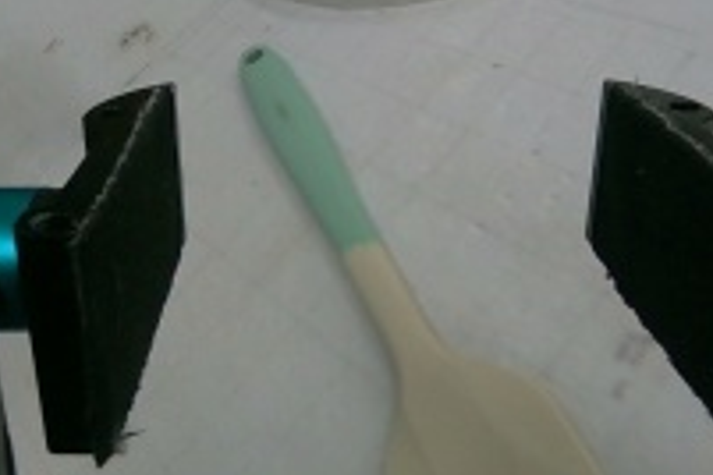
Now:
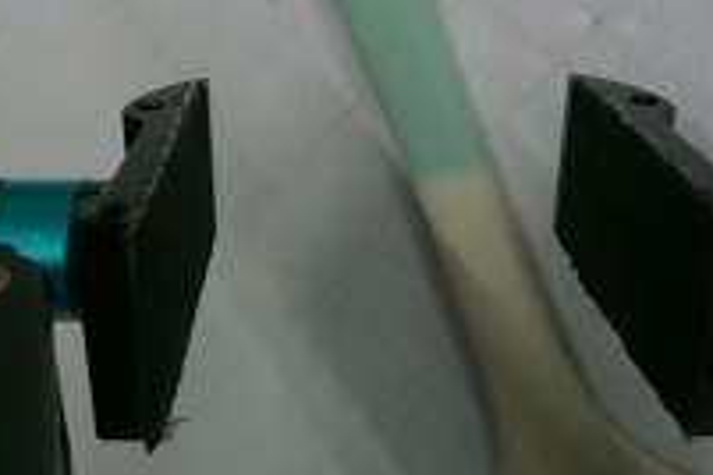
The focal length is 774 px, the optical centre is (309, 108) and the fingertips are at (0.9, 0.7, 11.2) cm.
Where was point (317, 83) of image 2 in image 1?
[284, 222]
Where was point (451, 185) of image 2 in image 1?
[361, 253]
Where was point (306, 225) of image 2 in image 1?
[279, 296]
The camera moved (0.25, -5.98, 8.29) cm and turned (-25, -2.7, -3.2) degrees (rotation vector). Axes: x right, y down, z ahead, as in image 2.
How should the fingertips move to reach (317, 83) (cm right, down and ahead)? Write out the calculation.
In image 1: (284, 222)
Lens distortion: small
Corrected for the turn = (284, 222) rotated by (25, 2.7, 3.2) degrees = (324, -124)
Shift in y = -124 - 83 = -207 px
Pixels from centre = -124 - 108 = -232 px
Depth = (focal length * move down - pixels from centre * move ahead) / shift = (774 * (-5.98) - (-232) * 8.29) / (-207) = (-4628.52 - (-1923.28)) / (-207) = -2705.24 / (-207) = 13.1 cm
Right of the camera = (x - centre x) * depth / focal length = (317 - 309) * 13.1 / 774 = 0.1 cm
Down from the camera = (y - centre y) * depth / focal length = (83 - 108) * 13.1 / 774 = -0.4 cm
Offset = (right, down, depth) - fingertips = (0.1, -0.4, 13.1) - (0.9, 0.7, 11.2) = (-0.8, -1.1, 1.9) cm
Between the fingers? no
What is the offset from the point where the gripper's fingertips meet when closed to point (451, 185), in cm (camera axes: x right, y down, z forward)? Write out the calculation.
In image 1: (361, 253)
Lens distortion: small
Corrected for the turn = (361, 253) rotated by (25, 2.7, 3.2) degrees = (401, -87)
Shift in y = -87 - 185 = -272 px
Pixels from centre = -87 - 108 = -195 px
Depth = (focal length * move down - pixels from centre * move ahead) / shift = (774 * (-5.98) - (-195) * 8.29) / (-272) = (-4628.52 - (-1616.55)) / (-272) = -3011.97 / (-272) = 11.1 cm
Right of the camera = (x - centre x) * depth / focal length = (451 - 309) * 11.1 / 774 = 2.0 cm
Down from the camera = (y - centre y) * depth / focal length = (185 - 108) * 11.1 / 774 = 1.1 cm
Offset = (right, down, depth) - fingertips = (2.0, 1.1, 11.1) - (0.9, 0.7, 11.2) = (1.1, 0.4, -0.1) cm
Between the fingers? yes
